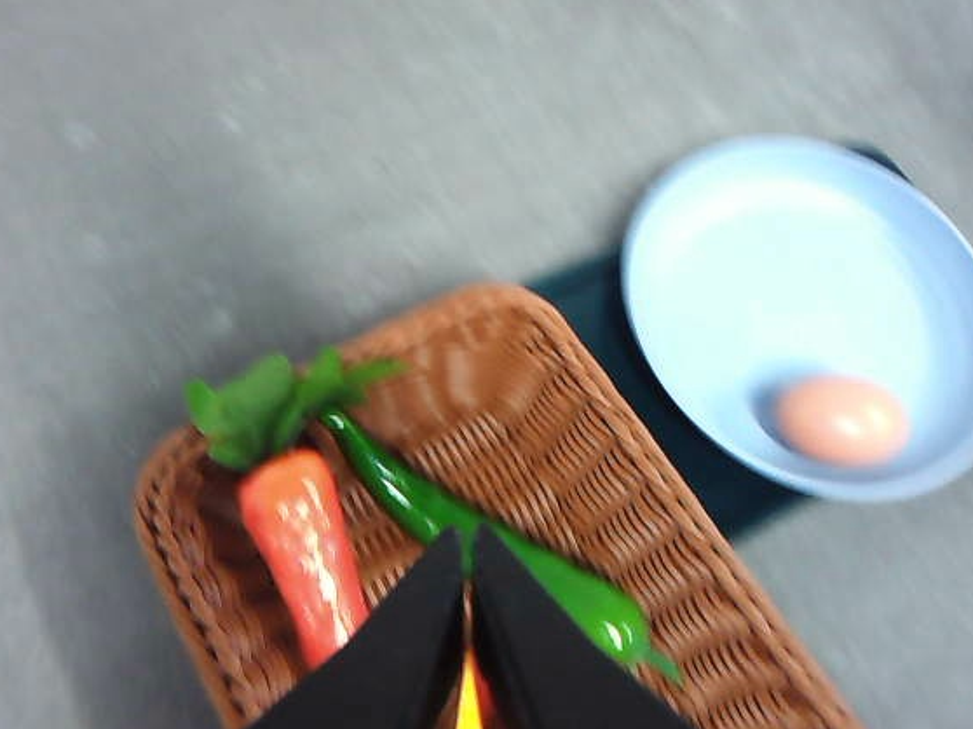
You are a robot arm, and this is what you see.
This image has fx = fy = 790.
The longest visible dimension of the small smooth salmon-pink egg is 6 cm.
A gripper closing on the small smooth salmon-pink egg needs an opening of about 4 cm.
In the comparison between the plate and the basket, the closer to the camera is the basket.
